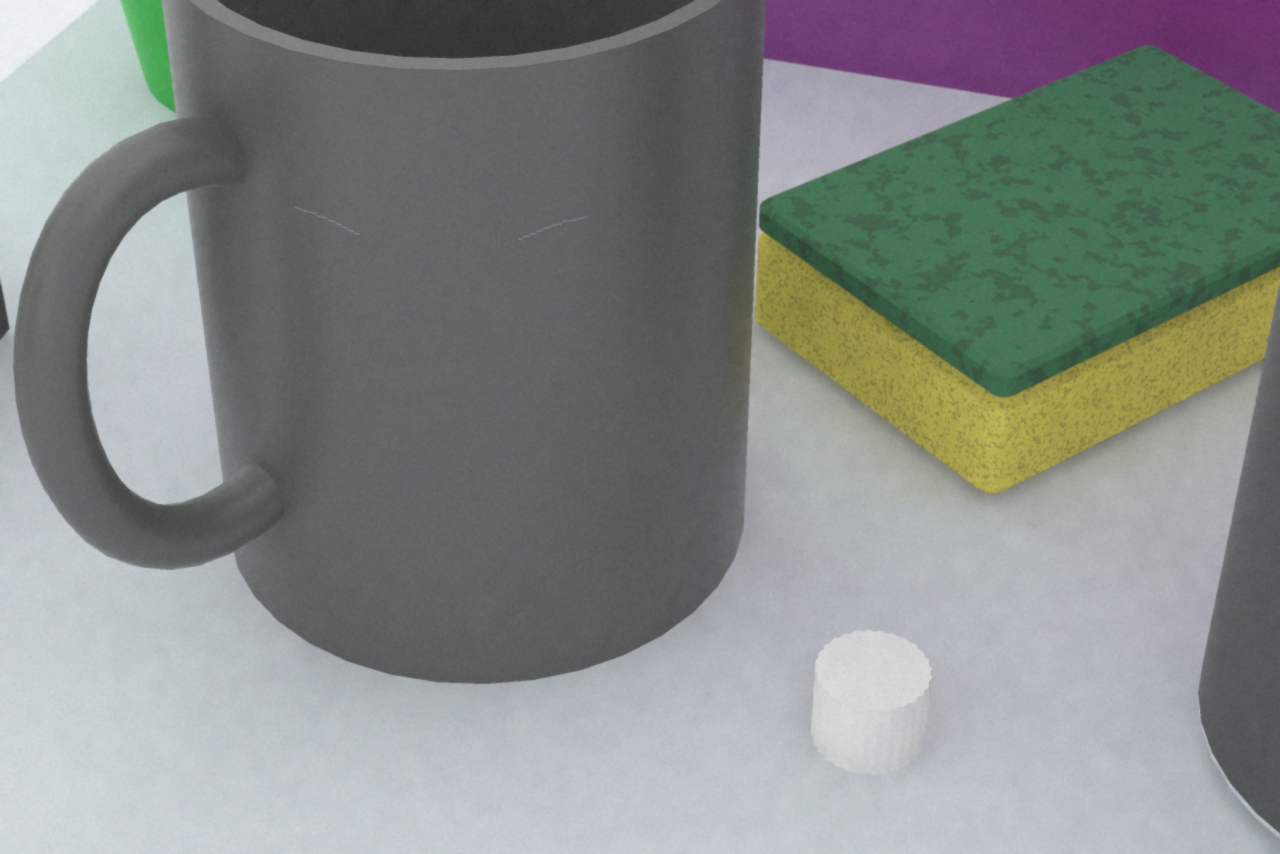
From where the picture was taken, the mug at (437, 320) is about 338 millimeters away.
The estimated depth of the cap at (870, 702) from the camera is 359 millimeters.
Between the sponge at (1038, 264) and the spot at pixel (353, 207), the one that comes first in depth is the spot at pixel (353, 207).
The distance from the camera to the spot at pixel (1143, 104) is 469 millimeters.
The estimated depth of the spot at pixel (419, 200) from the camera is 326 millimeters.
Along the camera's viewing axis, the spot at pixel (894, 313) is 417 millimeters out.
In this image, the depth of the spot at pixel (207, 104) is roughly 336 millimeters.
